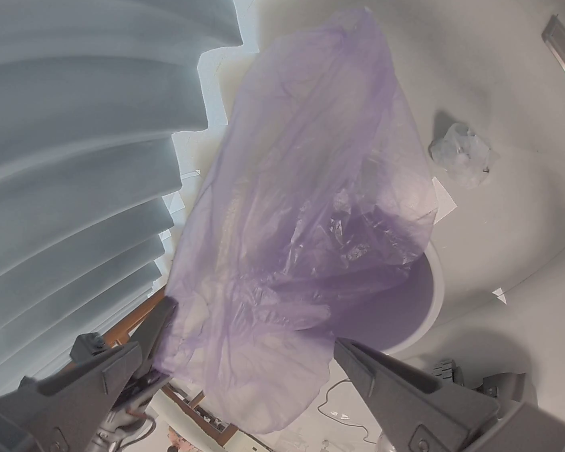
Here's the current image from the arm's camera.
Question: From the camera's viewpoint, is the spot at (210, 431) closer in than the spot at (144, 269)?
Answer: Yes.

Question: From the camera's viewpoint, is the spot at (109, 212) closer in than the spot at (139, 107)?
Answer: No.

Question: From the camera's viewpoint, is the spot at (67, 331) closer in than the spot at (59, 198)?
Answer: No.

Question: Could you estimate how far the spot at (50, 236) is from the camera? (Unit: inches) Answer in a sentence.
Answer: The range from the camera to the spot at (50, 236) is 9.4 in.

Question: Not the pixel distance, the real one: how far is the spot at (50, 236) from the spot at (59, 198)? (Unit: inches) Reply in plain English.
Answer: Straight-line distance, the spot at (50, 236) to the spot at (59, 198): 3.0 in.

Question: need distance the spot at (109, 212) to the spot at (139, 107)
(Unit: inches) Answer in a sentence.
Answer: Taking depth into account, the spot at (109, 212) and the spot at (139, 107) are 9.5 in apart.

Question: Distance of the spot at (67, 331) relative to the spot at (210, 431)? (Unit: inches) Reply in plain English.
Answer: Straight-line distance, the spot at (210, 431) to the spot at (67, 331): 26.0 in.

